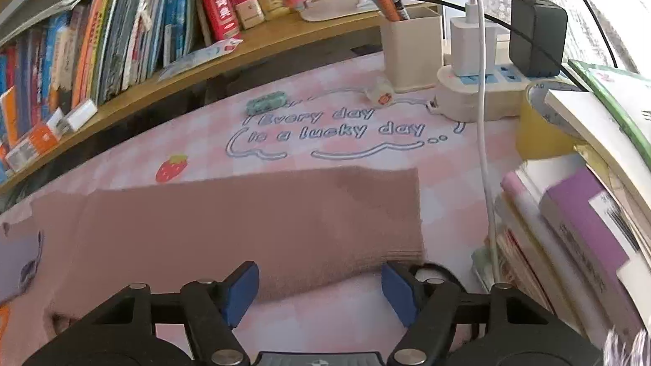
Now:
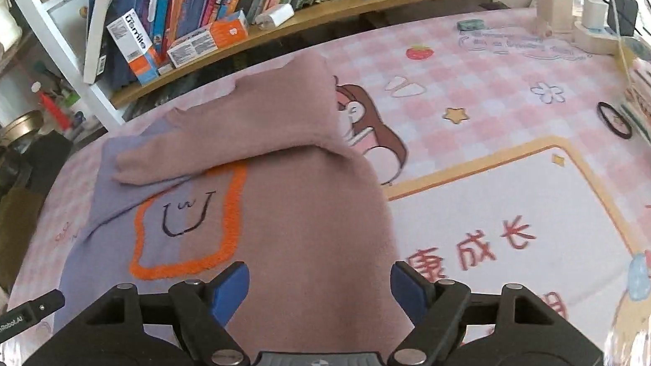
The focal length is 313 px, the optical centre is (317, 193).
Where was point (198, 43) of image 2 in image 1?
[24, 149]
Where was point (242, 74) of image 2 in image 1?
[52, 186]
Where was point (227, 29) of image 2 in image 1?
[41, 135]
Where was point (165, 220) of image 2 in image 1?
out of view
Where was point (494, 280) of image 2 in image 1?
out of view
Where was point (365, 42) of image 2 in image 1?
[141, 148]
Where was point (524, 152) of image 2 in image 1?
out of view
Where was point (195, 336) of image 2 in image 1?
on the gripper
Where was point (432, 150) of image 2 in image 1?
hidden
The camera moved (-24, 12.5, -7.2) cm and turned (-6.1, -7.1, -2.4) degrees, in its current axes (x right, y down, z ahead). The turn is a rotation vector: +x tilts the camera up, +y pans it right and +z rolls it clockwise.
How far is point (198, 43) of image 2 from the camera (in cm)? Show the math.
In image 1: (24, 149)
Lens distortion: too large to triangulate
Estimated depth ≈ 46.3 cm
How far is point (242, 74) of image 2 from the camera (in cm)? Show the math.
In image 1: (52, 186)
Lens distortion: too large to triangulate
Estimated depth ≈ 46.8 cm
